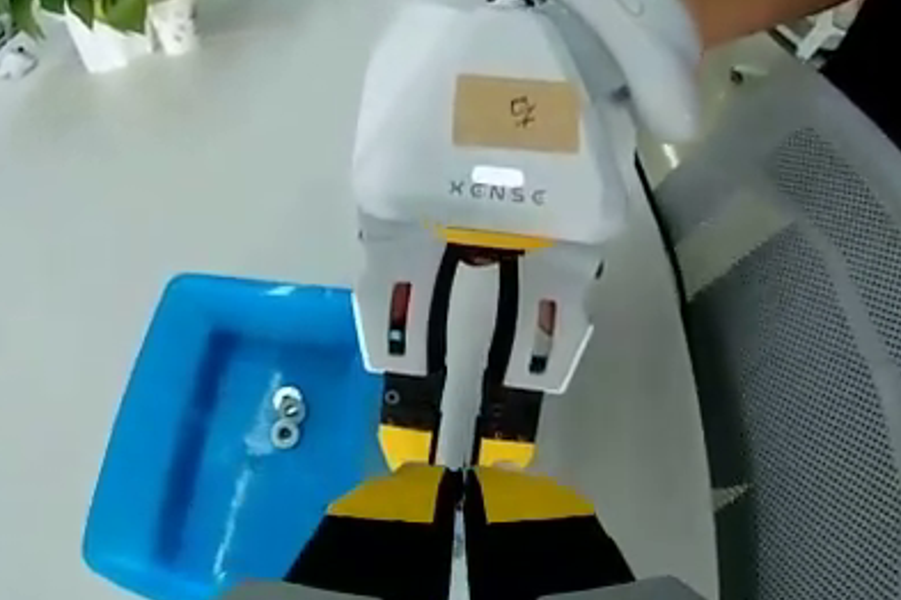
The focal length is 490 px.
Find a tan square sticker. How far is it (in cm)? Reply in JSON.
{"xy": [530, 115], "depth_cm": 9.3}
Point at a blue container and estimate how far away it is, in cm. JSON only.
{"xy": [205, 509], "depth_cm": 20.0}
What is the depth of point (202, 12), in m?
0.59
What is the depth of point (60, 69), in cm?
51.4
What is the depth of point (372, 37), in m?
0.52
